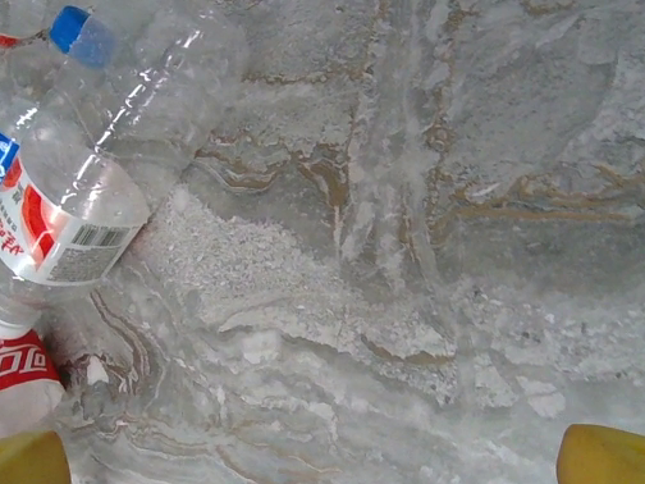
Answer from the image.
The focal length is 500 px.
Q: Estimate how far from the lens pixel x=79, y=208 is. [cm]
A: 23 centimeters
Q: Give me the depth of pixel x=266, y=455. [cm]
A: 23 centimeters
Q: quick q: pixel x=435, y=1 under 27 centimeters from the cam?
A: yes
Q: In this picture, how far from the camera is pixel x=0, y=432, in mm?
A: 280 millimeters
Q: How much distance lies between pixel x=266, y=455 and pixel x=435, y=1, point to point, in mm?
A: 211 millimeters
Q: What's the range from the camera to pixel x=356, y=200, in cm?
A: 21 centimeters
